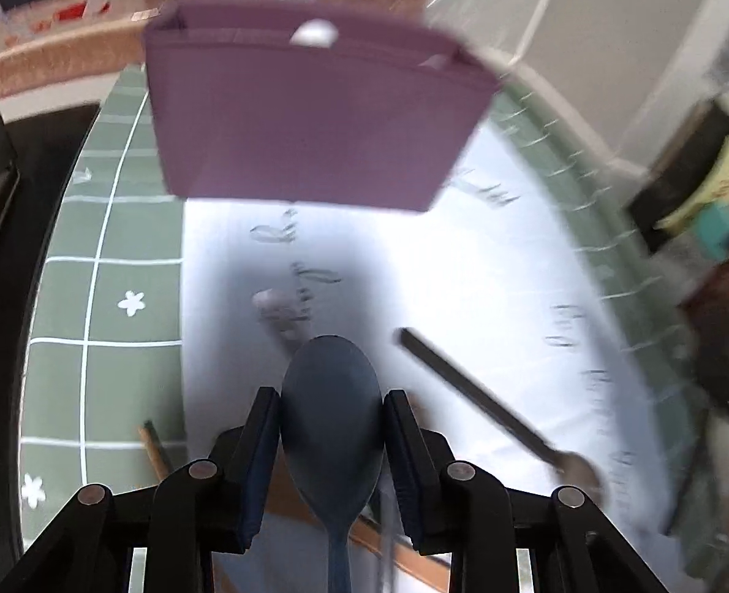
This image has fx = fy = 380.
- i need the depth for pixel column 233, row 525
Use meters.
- Somewhere near 0.06 meters.
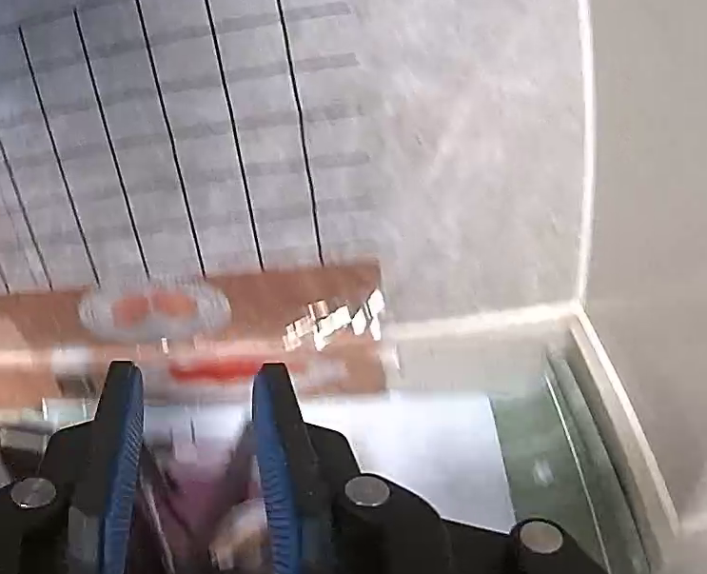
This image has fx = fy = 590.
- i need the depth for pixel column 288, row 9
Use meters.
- Somewhere near 0.30 meters.
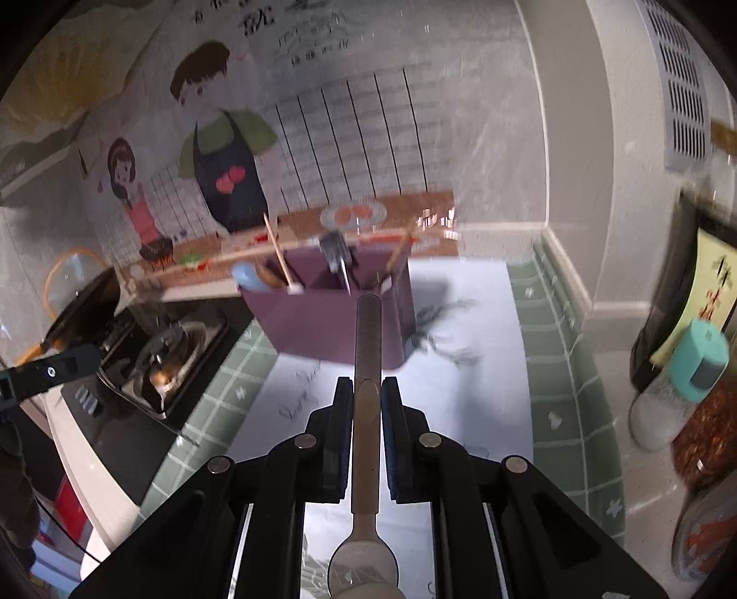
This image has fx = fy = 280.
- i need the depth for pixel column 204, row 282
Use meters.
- Somewhere near 0.64 meters.
